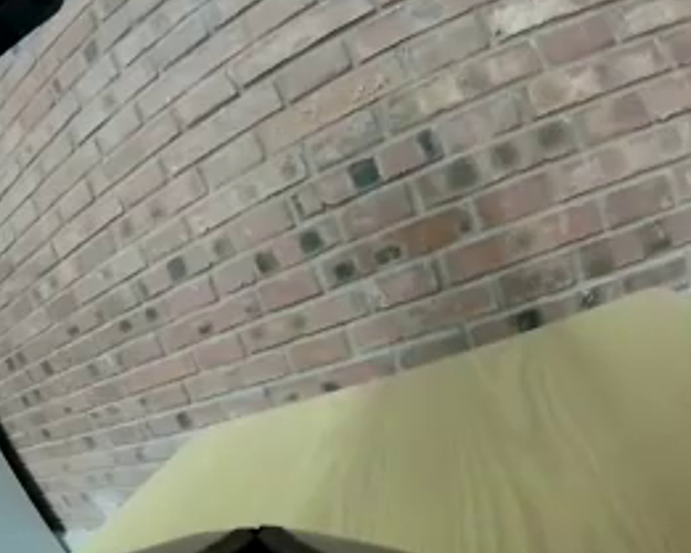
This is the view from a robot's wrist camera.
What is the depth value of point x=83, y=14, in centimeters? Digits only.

63

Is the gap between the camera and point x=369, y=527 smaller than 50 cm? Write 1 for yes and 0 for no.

1

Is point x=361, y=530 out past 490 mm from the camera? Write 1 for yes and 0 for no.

0

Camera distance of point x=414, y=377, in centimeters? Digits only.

44

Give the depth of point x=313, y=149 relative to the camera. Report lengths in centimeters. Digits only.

61

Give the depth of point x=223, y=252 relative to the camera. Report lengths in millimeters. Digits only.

675

